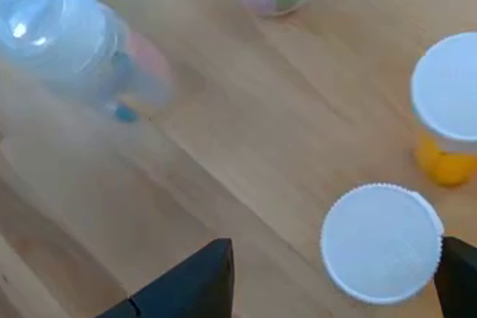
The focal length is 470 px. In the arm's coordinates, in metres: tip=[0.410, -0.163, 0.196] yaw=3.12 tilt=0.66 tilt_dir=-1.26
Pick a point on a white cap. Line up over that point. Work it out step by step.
White cap: at (381, 232)
Where the gripper would land: (341, 255)
Gap right in the picture ≈ 0.010 m
Gap up in the picture ≈ 0.003 m
Picture right, in the arm's axes = (cos(yaw), sin(yaw)) = (cos(3.12), sin(3.12)) = (-1.000, 0.022)
Picture up, in the arm's axes = (-sin(yaw), cos(yaw)) = (-0.022, -1.000)
Move = gap right × picture right + gap up × picture up = 0.010 × (-1.000, 0.022) + 0.003 × (-0.022, -1.000) = (-0.010, -0.003) m
New position = tip + move = (0.410, -0.163) + (-0.010, -0.003) = (0.400, -0.166) m
Length of the move = √((-0.010)² + (-0.003)²) = 0.010 m
Lined up already (within 0.02 m)? 0.010 < 0.02, so yes
